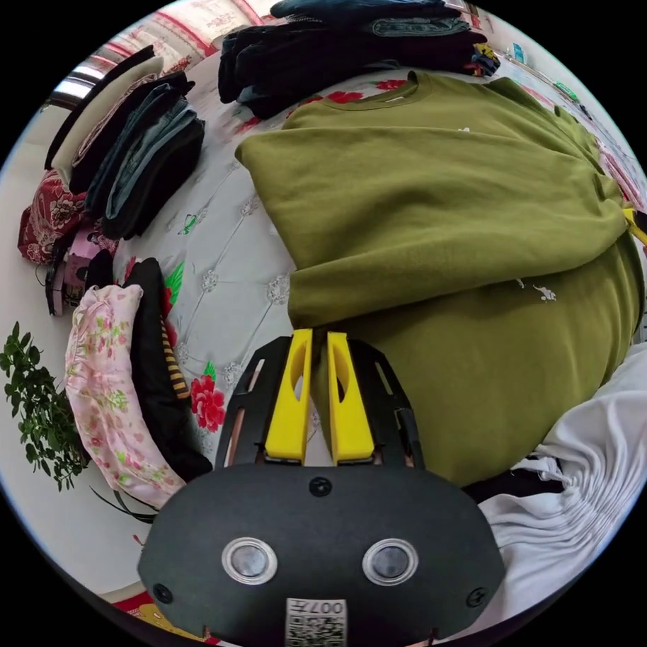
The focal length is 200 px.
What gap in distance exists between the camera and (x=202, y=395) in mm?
268

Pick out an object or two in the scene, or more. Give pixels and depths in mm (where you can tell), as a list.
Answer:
- white flowered cover (225, 270): 276 mm
- olive green hoodie (444, 219)
- green plant (37, 405)

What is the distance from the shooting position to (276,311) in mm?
240

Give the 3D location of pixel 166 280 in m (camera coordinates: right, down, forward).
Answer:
(-0.323, -0.091, 0.331)

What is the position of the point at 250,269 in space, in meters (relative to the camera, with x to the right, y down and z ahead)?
(-0.100, -0.076, 0.260)

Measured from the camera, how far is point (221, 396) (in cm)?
25.4

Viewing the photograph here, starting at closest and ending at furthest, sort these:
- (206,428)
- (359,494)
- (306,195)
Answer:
(359,494), (306,195), (206,428)

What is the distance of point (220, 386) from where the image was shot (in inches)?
10.12

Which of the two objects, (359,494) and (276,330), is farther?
(276,330)

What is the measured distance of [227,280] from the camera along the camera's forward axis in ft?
0.892

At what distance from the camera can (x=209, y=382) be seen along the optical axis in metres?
0.265

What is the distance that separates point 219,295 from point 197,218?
204 mm

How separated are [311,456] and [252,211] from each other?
1.158 ft

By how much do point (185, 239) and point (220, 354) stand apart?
257 millimetres

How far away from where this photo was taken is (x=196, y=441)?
0.848 ft

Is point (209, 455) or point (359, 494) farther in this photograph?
point (209, 455)

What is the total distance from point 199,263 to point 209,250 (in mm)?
29

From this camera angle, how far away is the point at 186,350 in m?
0.289
